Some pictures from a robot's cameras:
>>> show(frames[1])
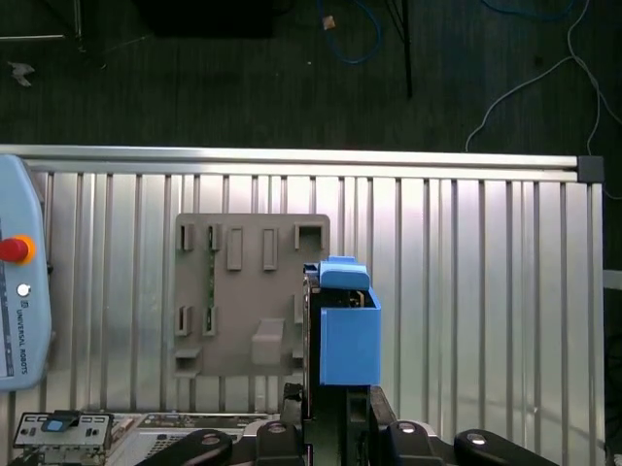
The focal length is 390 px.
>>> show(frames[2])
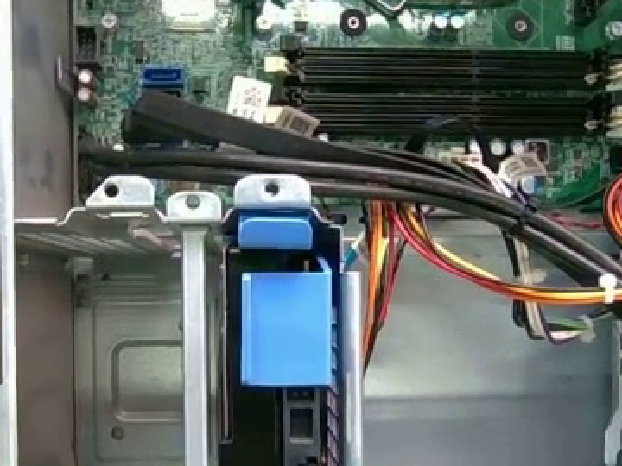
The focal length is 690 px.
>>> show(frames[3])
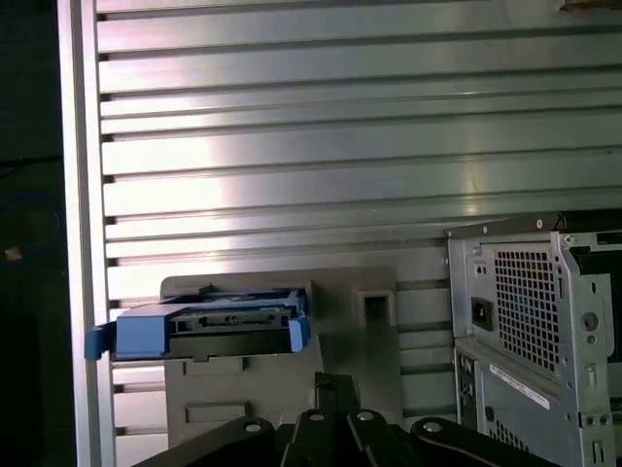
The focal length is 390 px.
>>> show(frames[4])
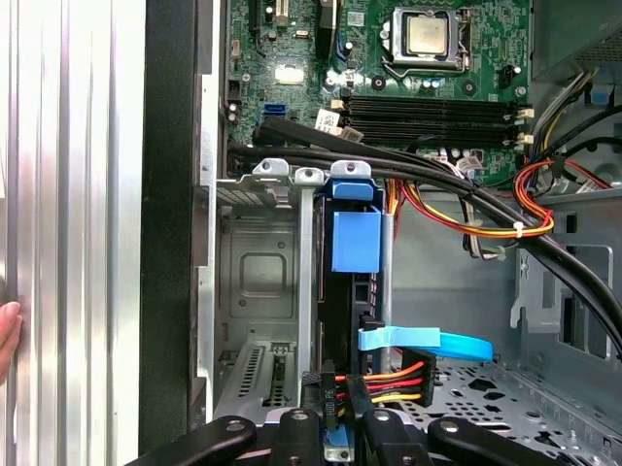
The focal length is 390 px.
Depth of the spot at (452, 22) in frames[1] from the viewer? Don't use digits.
One hundred forty centimetres.
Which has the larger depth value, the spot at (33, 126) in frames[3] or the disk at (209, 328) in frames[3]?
The spot at (33, 126) in frames[3].
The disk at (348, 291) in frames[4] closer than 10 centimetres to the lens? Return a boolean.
False
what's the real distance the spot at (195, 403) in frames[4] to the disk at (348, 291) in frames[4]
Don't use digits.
Eight centimetres.
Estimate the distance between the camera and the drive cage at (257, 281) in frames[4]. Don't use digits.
Thirty-two centimetres.
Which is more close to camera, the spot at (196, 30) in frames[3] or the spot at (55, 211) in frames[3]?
The spot at (196, 30) in frames[3].
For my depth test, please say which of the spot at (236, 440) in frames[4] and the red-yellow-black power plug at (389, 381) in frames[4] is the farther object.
The red-yellow-black power plug at (389, 381) in frames[4].
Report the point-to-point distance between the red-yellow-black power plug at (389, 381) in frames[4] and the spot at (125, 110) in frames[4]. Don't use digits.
Twenty-nine centimetres.
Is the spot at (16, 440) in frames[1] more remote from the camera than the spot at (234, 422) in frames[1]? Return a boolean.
False
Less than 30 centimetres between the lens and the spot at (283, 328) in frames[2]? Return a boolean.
True
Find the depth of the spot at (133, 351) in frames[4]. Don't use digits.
Thirty-one centimetres.
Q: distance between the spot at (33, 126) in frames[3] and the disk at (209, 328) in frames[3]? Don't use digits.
One hundred thirty-three centimetres.
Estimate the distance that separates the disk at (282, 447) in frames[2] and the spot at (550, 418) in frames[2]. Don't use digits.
Twenty-one centimetres.
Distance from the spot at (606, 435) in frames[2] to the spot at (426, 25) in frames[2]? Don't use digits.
Nineteen centimetres.
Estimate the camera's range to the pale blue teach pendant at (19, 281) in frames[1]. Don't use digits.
Forty-seven centimetres.
